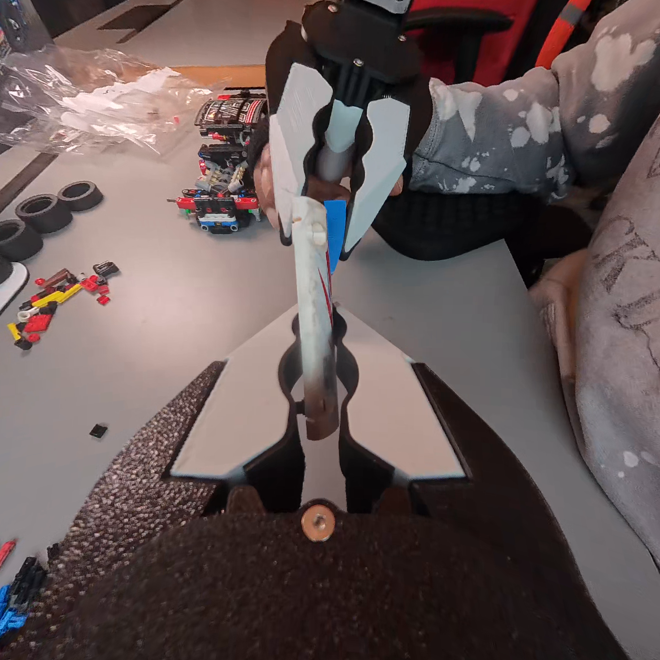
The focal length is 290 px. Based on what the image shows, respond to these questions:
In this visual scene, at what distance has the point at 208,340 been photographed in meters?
0.24

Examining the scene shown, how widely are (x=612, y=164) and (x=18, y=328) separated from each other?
1.809ft

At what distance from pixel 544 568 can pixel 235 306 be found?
10.02 inches

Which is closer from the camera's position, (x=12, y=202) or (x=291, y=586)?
(x=291, y=586)

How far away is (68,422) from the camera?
0.671 ft

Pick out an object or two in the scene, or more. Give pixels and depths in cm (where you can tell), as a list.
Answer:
- long white panel [315,301]: 10.6 cm
- partly built toy car [225,166]: 34.3 cm
- crumpled clear bag [83,98]
- small blue brick [334,226]
- grey table [165,383]: 22.1 cm

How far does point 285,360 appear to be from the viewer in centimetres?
9.7

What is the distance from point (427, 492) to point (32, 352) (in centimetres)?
32.3

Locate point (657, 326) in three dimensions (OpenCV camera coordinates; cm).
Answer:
(16.8, -0.2, 15.3)

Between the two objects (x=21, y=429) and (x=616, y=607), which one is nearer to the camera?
(x=616, y=607)

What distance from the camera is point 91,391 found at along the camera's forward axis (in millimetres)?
218

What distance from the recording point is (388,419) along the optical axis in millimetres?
76

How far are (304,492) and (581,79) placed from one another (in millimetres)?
397

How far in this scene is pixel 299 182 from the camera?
0.14 meters

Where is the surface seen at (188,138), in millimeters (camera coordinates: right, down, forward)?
(-216, -290, 444)

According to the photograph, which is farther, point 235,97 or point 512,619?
point 235,97

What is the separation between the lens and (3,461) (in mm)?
189

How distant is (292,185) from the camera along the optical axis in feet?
0.45
